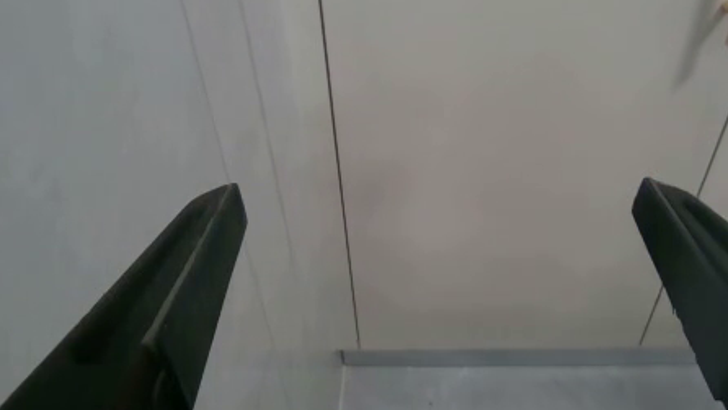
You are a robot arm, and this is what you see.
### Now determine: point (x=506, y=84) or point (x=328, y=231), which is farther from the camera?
Point (x=328, y=231)

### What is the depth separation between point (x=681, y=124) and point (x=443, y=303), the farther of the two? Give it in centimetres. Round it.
19 centimetres

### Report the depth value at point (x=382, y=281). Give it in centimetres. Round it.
69 centimetres

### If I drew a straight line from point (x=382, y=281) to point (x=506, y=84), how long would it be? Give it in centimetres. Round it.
30 centimetres

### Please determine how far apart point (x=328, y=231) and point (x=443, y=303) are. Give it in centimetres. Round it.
19 centimetres

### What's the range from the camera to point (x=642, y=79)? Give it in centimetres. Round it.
49 centimetres

